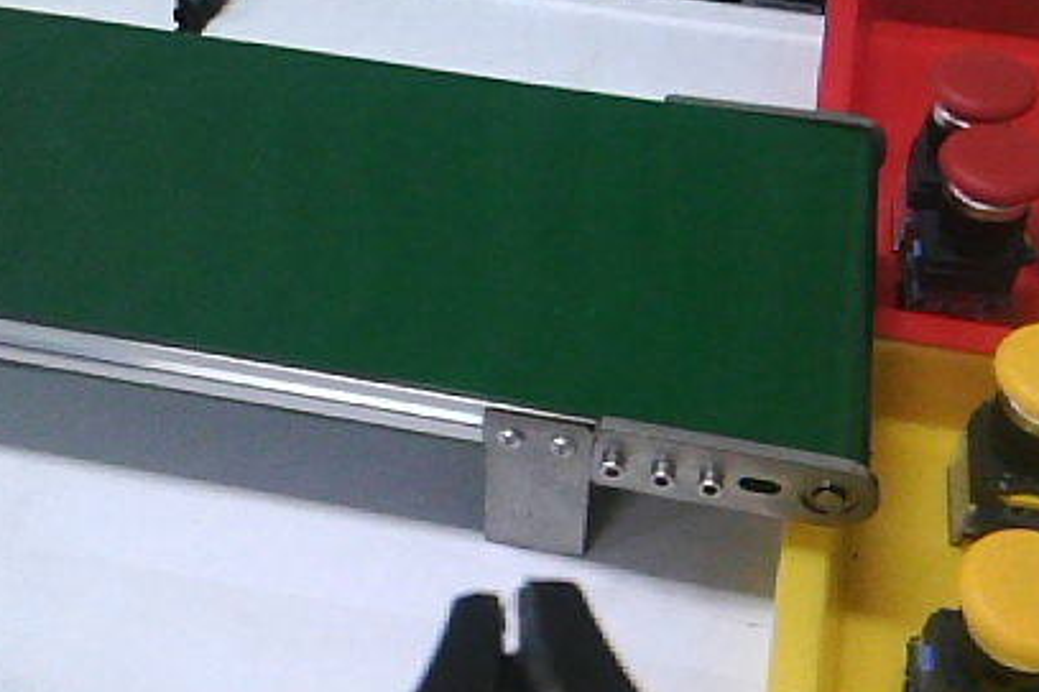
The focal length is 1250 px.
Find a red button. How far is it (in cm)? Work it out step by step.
Location: (981, 85)
Endpoints: (935, 85), (1035, 85)
Apparent span = 1035 − 935 = 100 px
Physical span ≈ 3.4 cm
Depth = focal length × physical span ÷ apparent span = 1250 × 3.4 ÷ 100 = 42.5 cm
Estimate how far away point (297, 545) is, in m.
0.415
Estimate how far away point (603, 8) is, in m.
0.617
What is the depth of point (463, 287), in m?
0.395
